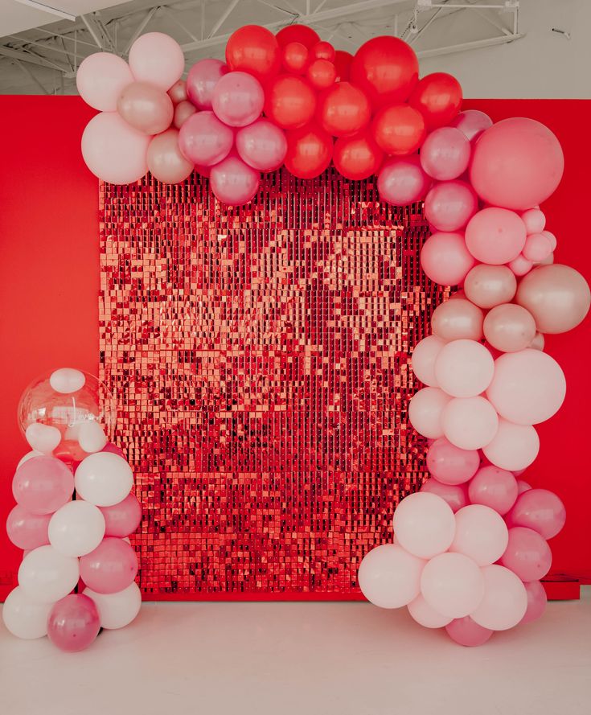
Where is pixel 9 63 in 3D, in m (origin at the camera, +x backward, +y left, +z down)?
(-8.24, 3.76, -3.85)

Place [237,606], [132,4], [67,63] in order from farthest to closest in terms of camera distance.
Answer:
[67,63], [132,4], [237,606]

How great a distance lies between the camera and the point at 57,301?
3.18 meters

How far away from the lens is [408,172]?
2.74 metres

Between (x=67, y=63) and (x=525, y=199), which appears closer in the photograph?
(x=525, y=199)

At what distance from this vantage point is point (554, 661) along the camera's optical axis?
2.55 metres

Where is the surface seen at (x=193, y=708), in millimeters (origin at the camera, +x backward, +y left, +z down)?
(-2168, 353, 1214)

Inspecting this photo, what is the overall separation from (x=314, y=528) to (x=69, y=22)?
22.3 ft

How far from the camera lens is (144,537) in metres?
3.13

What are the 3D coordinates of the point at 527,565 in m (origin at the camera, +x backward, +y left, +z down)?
(-2.64, -0.98, 0.88)

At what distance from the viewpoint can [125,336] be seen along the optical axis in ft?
10.3

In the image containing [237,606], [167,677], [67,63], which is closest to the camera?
[167,677]

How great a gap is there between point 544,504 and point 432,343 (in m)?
0.86

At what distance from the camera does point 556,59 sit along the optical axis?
20.4ft

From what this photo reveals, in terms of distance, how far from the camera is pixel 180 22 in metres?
7.05

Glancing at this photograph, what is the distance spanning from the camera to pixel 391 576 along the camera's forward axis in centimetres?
256

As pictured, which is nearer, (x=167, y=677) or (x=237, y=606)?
(x=167, y=677)

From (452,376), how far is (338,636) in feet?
4.10

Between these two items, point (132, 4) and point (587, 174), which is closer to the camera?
point (587, 174)

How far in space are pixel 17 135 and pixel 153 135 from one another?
0.82m

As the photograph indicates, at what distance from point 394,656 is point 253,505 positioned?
975mm

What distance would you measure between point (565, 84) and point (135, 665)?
6290 millimetres

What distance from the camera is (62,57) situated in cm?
807
